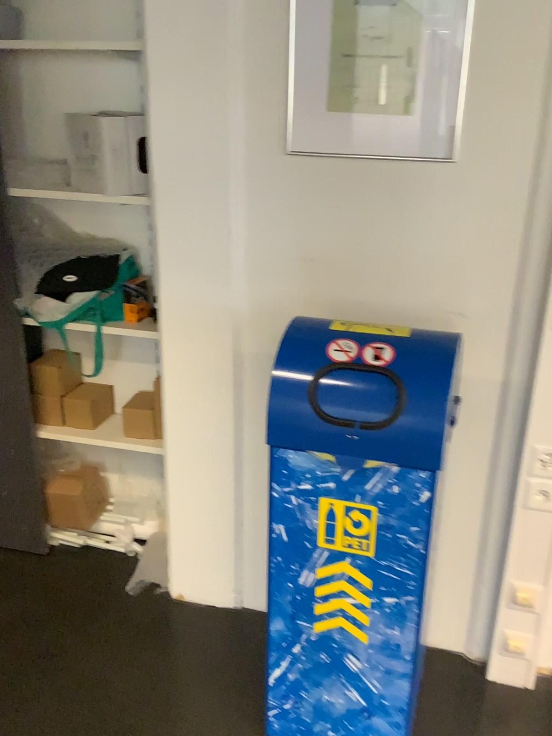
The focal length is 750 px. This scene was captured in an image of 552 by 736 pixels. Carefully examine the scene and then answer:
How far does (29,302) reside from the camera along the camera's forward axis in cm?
236

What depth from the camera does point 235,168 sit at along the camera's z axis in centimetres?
190

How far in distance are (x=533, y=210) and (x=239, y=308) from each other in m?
0.79

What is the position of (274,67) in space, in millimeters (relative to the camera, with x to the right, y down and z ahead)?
(-4, -719, 1805)

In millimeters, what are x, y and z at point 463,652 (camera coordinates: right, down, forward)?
(554, 841, 2174)

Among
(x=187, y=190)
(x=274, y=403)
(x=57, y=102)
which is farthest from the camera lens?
(x=57, y=102)

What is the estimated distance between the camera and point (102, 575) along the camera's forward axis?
99.7 inches

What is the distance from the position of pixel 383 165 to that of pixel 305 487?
0.80 meters

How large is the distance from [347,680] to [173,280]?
112cm

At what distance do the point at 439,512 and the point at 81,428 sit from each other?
4.02ft

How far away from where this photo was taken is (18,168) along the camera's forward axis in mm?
2304

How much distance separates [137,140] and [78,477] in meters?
1.20

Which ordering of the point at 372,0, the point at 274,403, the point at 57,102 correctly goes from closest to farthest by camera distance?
the point at 274,403, the point at 372,0, the point at 57,102

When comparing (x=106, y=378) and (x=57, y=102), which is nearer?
(x=57, y=102)

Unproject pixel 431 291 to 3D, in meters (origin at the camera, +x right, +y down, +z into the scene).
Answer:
(0.39, -0.19, 1.88)

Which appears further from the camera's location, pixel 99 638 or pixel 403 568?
pixel 99 638

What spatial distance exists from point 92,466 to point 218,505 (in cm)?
71

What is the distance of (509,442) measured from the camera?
1932 mm

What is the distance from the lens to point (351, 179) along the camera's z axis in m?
1.85

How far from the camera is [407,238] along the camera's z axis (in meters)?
1.85

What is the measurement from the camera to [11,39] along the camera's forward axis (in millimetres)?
2327

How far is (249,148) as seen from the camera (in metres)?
1.89

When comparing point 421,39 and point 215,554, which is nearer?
point 421,39
